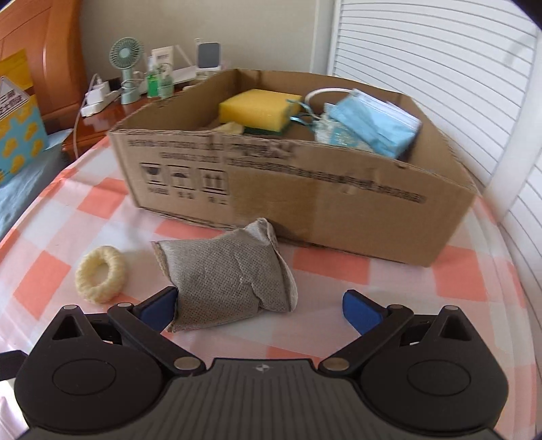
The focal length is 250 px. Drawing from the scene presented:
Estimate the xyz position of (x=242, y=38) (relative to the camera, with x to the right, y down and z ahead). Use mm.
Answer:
(-73, -664, 675)

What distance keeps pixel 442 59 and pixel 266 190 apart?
45.2cm

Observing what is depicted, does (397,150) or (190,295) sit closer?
(190,295)

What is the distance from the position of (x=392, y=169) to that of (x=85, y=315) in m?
0.157

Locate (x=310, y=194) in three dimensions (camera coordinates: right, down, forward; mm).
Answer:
(27, -21, 142)

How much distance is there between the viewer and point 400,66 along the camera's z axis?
0.410 m

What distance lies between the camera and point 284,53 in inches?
28.93

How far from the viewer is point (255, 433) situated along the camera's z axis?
38 millimetres

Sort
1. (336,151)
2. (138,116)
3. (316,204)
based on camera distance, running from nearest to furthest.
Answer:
1. (336,151)
2. (316,204)
3. (138,116)

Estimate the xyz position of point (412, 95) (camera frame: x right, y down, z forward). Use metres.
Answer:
(0.313, -0.285, 0.404)

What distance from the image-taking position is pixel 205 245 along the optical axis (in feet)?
0.493

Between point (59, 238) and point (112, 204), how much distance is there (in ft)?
0.208

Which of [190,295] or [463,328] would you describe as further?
[190,295]

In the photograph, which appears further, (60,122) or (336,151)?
(60,122)

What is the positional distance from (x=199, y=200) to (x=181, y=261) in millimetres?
48

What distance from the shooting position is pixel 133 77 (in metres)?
0.565

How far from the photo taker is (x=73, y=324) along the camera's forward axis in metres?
0.075

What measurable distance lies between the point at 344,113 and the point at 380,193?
14.1 cm

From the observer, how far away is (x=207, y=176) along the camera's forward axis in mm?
153

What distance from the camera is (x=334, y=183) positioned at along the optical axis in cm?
13.2

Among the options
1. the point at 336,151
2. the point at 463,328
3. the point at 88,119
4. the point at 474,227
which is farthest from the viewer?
the point at 88,119

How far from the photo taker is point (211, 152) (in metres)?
0.139
